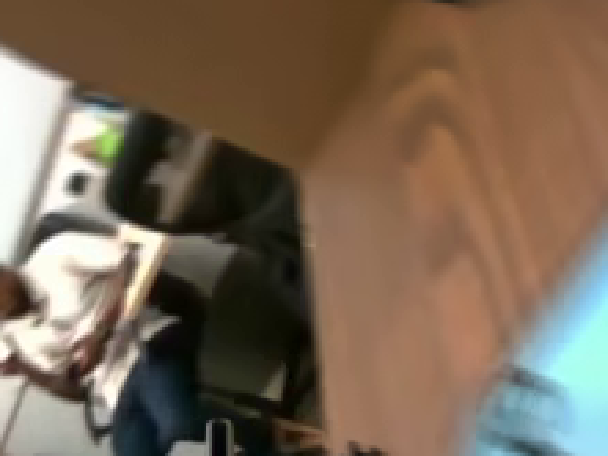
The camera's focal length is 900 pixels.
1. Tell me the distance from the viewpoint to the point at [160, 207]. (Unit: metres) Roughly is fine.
Around 1.97 metres.
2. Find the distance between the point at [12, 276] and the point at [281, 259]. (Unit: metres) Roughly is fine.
Around 0.80 metres.
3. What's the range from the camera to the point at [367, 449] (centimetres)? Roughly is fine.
Around 55 centimetres.
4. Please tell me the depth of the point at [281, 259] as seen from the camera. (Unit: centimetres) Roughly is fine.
Around 209 centimetres.
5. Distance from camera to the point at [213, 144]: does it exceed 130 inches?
No.
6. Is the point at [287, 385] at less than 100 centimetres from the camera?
No.
